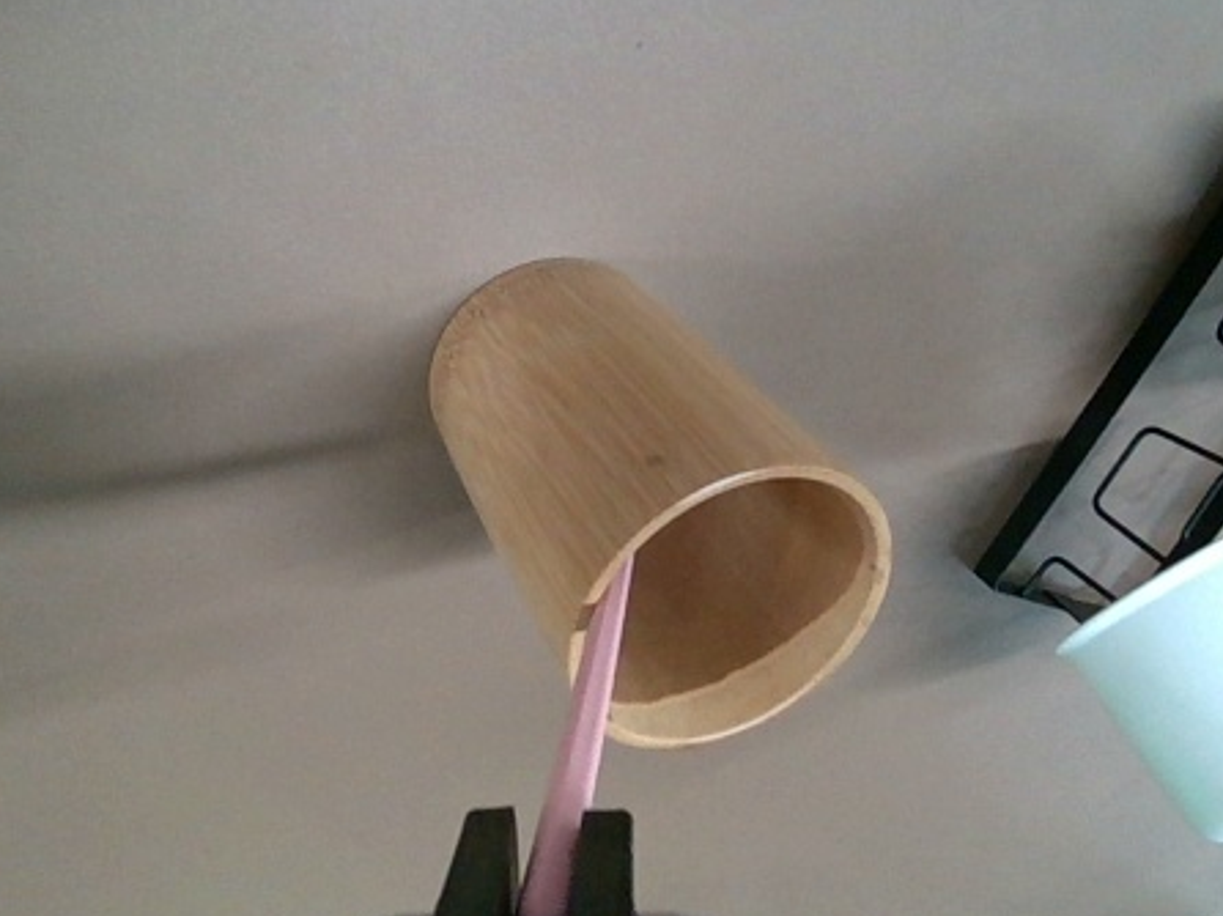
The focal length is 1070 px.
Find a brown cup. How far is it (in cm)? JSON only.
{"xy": [656, 503], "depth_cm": 22.6}
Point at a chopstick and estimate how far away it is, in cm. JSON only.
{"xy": [582, 750], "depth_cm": 17.3}
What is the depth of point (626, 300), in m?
0.303
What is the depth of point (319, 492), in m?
0.330
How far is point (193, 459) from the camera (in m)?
0.308
